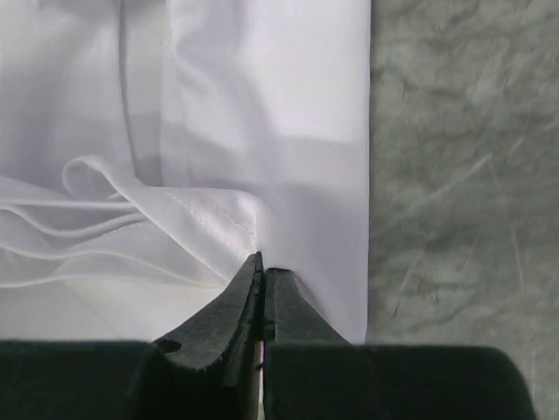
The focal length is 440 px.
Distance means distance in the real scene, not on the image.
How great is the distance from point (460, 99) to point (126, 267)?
164mm

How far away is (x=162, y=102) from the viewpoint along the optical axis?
0.202 metres

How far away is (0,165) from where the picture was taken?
0.215 m

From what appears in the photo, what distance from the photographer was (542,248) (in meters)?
0.204

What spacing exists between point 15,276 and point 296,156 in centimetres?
13.5

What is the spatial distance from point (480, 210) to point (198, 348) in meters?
0.169

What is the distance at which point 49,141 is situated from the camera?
0.696 ft

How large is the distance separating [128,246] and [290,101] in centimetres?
9.4

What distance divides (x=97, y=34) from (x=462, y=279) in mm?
204

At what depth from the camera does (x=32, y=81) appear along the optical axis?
0.206 metres

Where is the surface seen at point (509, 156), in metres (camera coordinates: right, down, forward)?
(0.103, -0.024, 0.196)

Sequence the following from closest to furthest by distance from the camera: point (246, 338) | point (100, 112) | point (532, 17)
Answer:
point (246, 338) < point (532, 17) < point (100, 112)

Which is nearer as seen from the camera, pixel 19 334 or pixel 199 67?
pixel 199 67

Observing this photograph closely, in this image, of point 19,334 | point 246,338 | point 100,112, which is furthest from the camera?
point 19,334

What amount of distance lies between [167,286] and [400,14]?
0.518 feet

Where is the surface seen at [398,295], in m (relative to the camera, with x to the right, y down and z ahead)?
(0.059, 0.042, 0.216)

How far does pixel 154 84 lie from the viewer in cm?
20.1

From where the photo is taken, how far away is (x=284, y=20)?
0.619 ft

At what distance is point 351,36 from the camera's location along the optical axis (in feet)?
0.613

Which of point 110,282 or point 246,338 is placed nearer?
point 246,338

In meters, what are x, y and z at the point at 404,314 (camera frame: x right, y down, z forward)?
(0.062, 0.052, 0.218)

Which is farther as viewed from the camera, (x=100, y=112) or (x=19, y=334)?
(x=19, y=334)

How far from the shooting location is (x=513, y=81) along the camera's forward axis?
0.188m
